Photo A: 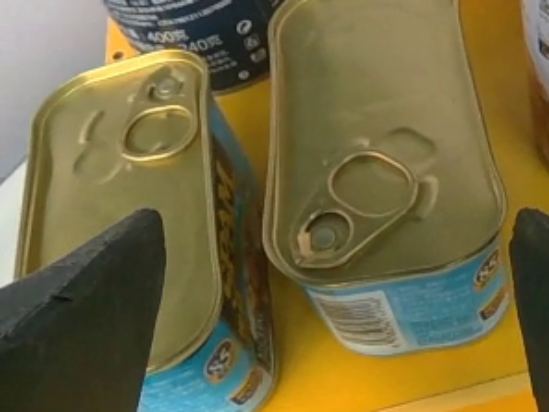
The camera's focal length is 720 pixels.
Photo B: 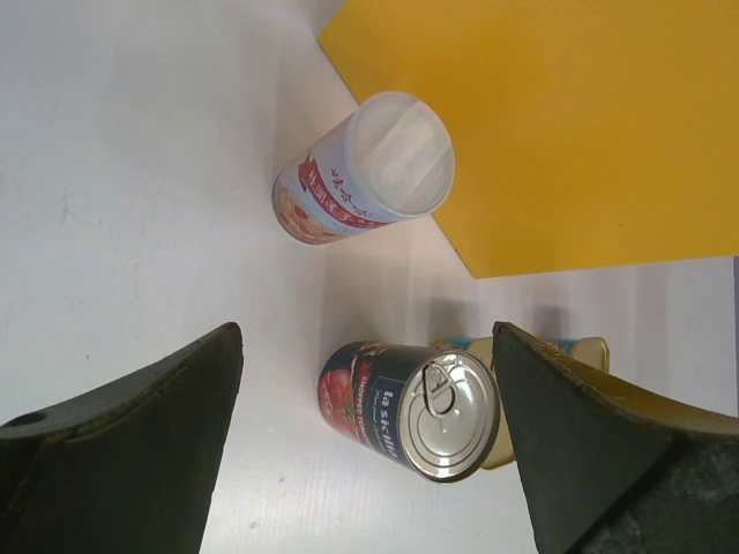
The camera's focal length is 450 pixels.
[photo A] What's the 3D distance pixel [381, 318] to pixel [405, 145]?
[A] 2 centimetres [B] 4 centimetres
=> [B] 4 centimetres
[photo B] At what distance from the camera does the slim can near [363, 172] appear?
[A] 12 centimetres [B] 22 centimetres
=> [B] 22 centimetres
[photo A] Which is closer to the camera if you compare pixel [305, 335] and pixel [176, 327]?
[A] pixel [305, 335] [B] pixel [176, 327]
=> [B] pixel [176, 327]
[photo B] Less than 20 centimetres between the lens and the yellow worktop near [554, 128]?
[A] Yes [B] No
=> [B] No
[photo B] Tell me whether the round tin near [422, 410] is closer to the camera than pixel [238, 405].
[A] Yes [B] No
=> [A] Yes
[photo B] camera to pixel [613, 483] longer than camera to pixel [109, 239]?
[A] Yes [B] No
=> [B] No
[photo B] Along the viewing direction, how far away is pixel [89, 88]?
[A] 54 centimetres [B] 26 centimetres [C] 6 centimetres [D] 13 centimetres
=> [B] 26 centimetres
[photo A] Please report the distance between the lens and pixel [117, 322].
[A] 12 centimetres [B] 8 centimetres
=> [A] 12 centimetres
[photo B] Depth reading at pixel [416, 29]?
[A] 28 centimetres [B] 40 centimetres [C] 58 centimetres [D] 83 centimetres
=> [A] 28 centimetres
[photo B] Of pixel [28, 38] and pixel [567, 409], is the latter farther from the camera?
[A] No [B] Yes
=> [A] No
